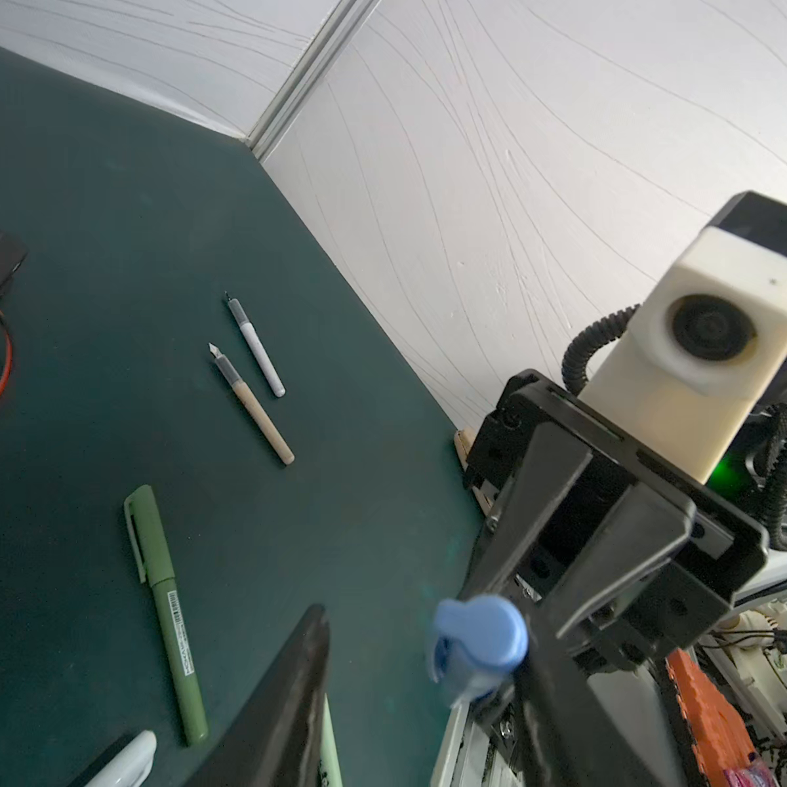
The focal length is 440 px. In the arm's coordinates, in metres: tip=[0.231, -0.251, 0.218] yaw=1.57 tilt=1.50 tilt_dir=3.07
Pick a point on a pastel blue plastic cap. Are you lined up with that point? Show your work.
Pastel blue plastic cap: at (484, 624)
Going straight down, the gripper lands: below the image
Offset right in the image ~ -0.004 m
Offset up in the image ~ -0.009 m (measured in the arm's xy plane; from this camera angle, the point appears above the landing spot)
Image right, in the arm's axes = (cos(yaw), sin(yaw)) = (cos(1.57), sin(1.57)) = (0.001, 1.000)
Image up, in the arm's axes = (-sin(yaw), cos(yaw)) = (-1.000, 0.001)
Move = offset right * image right + offset up * image up = -0.004 * (0.001, 1.000) + (-0.009) * (-1.000, 0.001) = (0.009, -0.004) m
Goal = tip + move = (0.231, -0.251) + (0.009, -0.004) = (0.240, -0.255) m
Length of the move = sqrt(0.009**2 + (-0.004)**2) = 0.010 m
Lined up (within 0.02 m)? 0.010 < 0.02, so yes
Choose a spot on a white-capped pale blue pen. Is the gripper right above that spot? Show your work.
White-capped pale blue pen: at (235, 304)
Going straight down, the gripper lands: below the image
Offset right in the image ~ -0.062 m
Offset up in the image ~ 0.373 m
Image right, in the arm's axes = (cos(yaw), sin(yaw)) = (cos(1.57), sin(1.57)) = (0.001, 1.000)
Image up, in the arm's axes = (-sin(yaw), cos(yaw)) = (-1.000, 0.001)
Move = offset right * image right + offset up * image up = -0.062 * (0.001, 1.000) + 0.373 * (-1.000, 0.001) = (-0.373, -0.062) m
Goal = tip + move = (0.231, -0.251) + (-0.373, -0.062) = (-0.142, -0.313) m
Length of the move = sqrt((-0.373)**2 + (-0.062)**2) = 0.378 m
Lined up (within 0.02 m)? 0.378 >= 0.02, so no
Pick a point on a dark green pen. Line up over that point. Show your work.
Dark green pen: at (147, 536)
Going straight down, the gripper lands: below the image
Offset right in the image ~ -0.024 m
Offset up in the image ~ 0.125 m
Image right, in the arm's axes = (cos(yaw), sin(yaw)) = (cos(1.57), sin(1.57)) = (0.001, 1.000)
Image up, in the arm's axes = (-sin(yaw), cos(yaw)) = (-1.000, 0.001)
Move = offset right * image right + offset up * image up = -0.024 * (0.001, 1.000) + 0.125 * (-1.000, 0.001) = (-0.125, -0.024) m
Goal = tip + move = (0.231, -0.251) + (-0.125, -0.024) = (0.106, -0.275) m
Length of the move = sqrt((-0.125)**2 + (-0.024)**2) = 0.127 m
Lined up already (within 0.02 m)? 0.127 >= 0.02, so no
